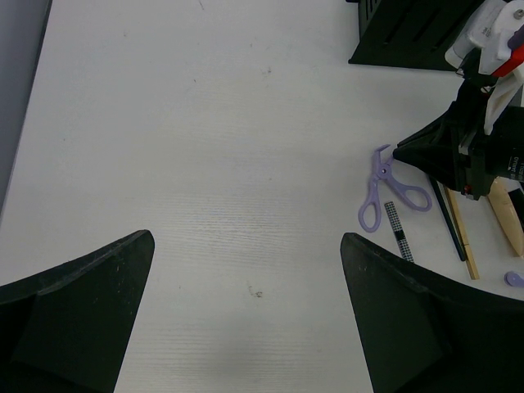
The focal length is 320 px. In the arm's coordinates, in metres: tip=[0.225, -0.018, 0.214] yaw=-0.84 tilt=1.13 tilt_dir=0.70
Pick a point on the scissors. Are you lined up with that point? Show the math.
Scissors: pixel (384, 173)
Going straight down, the gripper lands at: (240, 263)
Offset right in the picture: about 0.170 m
Offset up in the picture: about 0.106 m
Picture right, in the arm's axes = (cos(yaw), sin(yaw)) = (cos(-0.84), sin(-0.84)) = (0.667, -0.745)
Picture up, in the arm's axes = (-sin(yaw), cos(yaw)) = (0.745, 0.667)
Move = offset right * picture right + offset up * picture up = 0.170 * (0.667, -0.745) + 0.106 * (0.745, 0.667) = (0.192, -0.056) m
New position = tip + move = (0.225, -0.018) + (0.192, -0.056) = (0.417, -0.074) m
Length of the move = sqrt(0.192^2 + (-0.056)^2) = 0.200 m
Lined up (within 0.02 m)? 0.200 >= 0.02, so no
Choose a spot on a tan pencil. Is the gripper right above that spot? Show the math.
Tan pencil: pixel (463, 237)
Going straight down, the gripper lands at: (240, 263)
Offset right in the picture: about 0.258 m
Offset up in the picture: about 0.030 m
Picture right, in the arm's axes = (cos(yaw), sin(yaw)) = (cos(-0.84), sin(-0.84)) = (0.667, -0.745)
Picture up, in the arm's axes = (-sin(yaw), cos(yaw)) = (0.745, 0.667)
Move = offset right * picture right + offset up * picture up = 0.258 * (0.667, -0.745) + 0.030 * (0.745, 0.667) = (0.194, -0.172) m
New position = tip + move = (0.225, -0.018) + (0.194, -0.172) = (0.419, -0.190) m
Length of the move = sqrt(0.194^2 + (-0.172)^2) = 0.259 m
Lined up (within 0.02 m)? 0.259 >= 0.02, so no
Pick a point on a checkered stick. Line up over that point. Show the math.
Checkered stick: pixel (399, 232)
Going straight down, the gripper lands at: (240, 263)
Offset right in the picture: about 0.182 m
Offset up in the picture: about 0.037 m
Picture right, in the arm's axes = (cos(yaw), sin(yaw)) = (cos(-0.84), sin(-0.84)) = (0.667, -0.745)
Picture up, in the arm's axes = (-sin(yaw), cos(yaw)) = (0.745, 0.667)
Move = offset right * picture right + offset up * picture up = 0.182 * (0.667, -0.745) + 0.037 * (0.745, 0.667) = (0.149, -0.111) m
New position = tip + move = (0.225, -0.018) + (0.149, -0.111) = (0.374, -0.129) m
Length of the move = sqrt(0.149^2 + (-0.111)^2) = 0.186 m
Lined up to begin with (within 0.02 m)? 0.186 >= 0.02, so no
